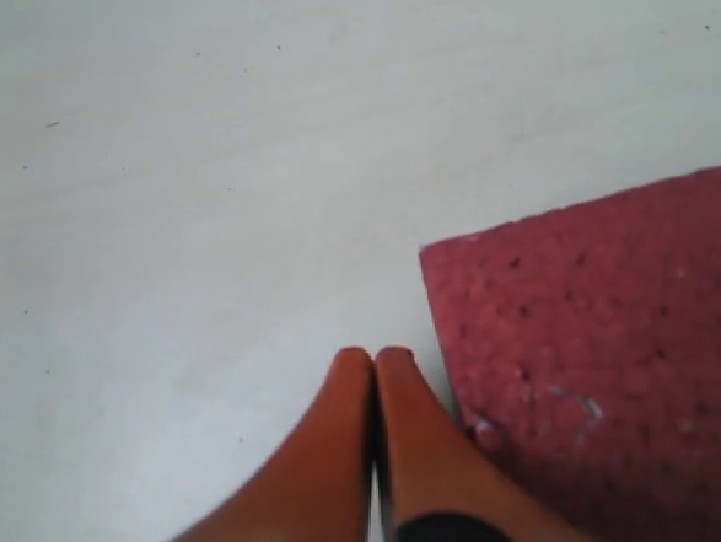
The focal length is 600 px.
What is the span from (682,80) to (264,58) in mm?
119

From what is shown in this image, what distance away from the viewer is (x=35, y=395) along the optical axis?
0.570 feet

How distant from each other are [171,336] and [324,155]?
66 millimetres

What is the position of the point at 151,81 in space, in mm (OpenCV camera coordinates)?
(-66, -60, 191)

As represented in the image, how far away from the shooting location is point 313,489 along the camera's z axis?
2.84 inches

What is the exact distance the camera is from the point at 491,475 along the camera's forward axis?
0.246 feet

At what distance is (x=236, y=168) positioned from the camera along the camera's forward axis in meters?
0.18

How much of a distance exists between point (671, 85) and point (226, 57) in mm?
129

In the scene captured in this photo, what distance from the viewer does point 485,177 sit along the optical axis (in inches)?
6.36

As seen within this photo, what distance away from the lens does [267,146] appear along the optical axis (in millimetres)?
177

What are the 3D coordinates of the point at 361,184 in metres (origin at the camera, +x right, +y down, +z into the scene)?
(0.000, -0.024, 0.168)

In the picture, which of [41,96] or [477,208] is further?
[41,96]

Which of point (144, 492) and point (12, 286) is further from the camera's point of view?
point (12, 286)

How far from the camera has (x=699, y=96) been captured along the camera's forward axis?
0.509ft

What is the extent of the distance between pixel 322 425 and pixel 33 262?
0.14 metres

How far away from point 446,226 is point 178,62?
0.10 metres

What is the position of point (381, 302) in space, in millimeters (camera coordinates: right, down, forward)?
(6, 8, 160)

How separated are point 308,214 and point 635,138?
89 mm

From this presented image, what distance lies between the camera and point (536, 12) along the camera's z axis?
6.68 inches

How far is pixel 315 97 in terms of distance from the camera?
178 millimetres
